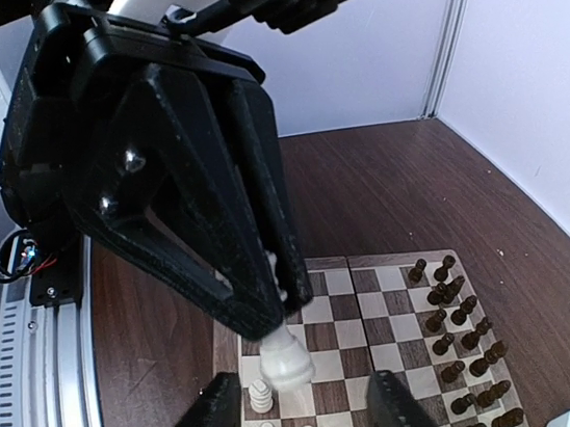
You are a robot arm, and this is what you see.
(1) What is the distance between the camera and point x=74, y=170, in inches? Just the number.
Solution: 4.1
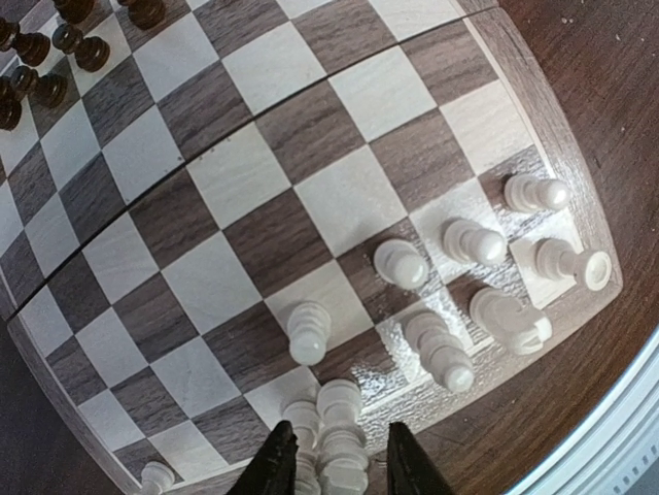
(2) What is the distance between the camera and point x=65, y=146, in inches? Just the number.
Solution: 4.5
